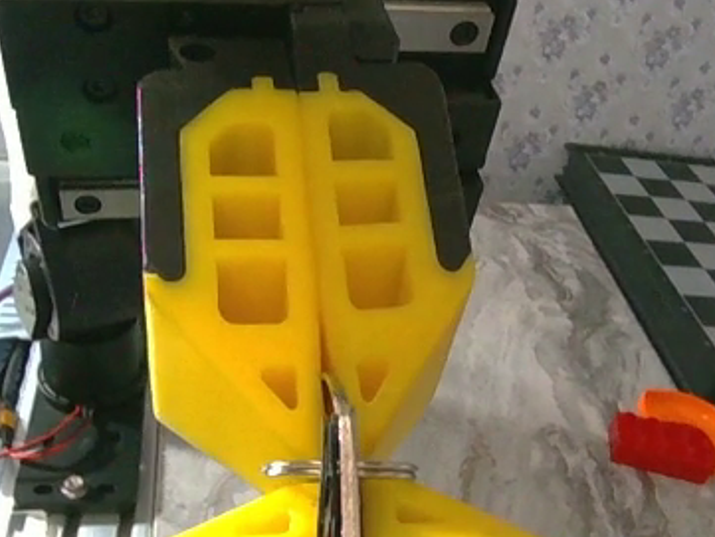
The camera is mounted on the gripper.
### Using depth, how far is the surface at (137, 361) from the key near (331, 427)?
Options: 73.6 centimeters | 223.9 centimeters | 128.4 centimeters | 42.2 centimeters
42.2 centimeters

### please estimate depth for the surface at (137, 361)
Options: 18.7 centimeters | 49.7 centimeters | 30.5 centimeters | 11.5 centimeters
49.7 centimeters

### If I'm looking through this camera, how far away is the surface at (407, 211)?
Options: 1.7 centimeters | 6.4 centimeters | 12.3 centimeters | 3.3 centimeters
12.3 centimeters

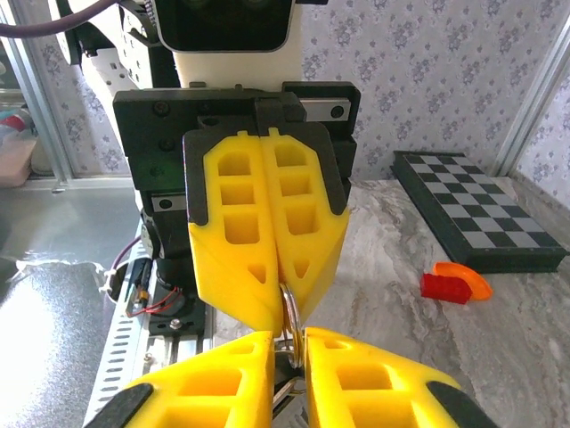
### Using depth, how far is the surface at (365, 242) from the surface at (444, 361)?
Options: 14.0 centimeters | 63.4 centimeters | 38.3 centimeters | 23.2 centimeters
23.2 centimeters

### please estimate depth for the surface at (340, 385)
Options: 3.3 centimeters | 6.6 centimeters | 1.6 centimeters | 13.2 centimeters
6.6 centimeters

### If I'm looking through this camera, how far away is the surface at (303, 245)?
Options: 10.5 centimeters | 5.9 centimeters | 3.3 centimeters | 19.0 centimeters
10.5 centimeters

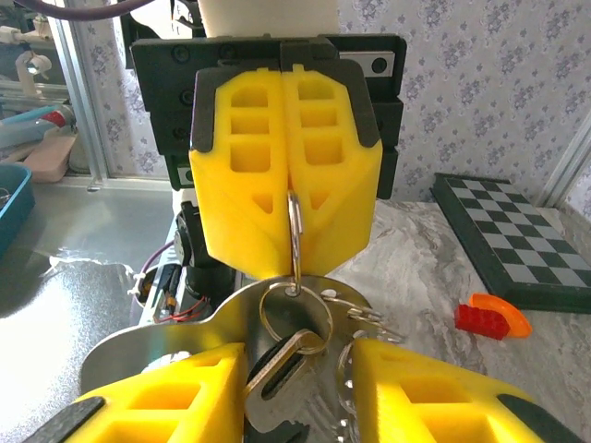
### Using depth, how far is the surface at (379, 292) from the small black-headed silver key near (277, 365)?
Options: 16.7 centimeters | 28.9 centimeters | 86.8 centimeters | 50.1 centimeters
50.1 centimeters

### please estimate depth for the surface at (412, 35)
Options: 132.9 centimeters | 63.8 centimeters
63.8 centimeters

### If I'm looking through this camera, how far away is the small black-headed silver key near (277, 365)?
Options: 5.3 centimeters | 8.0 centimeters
8.0 centimeters

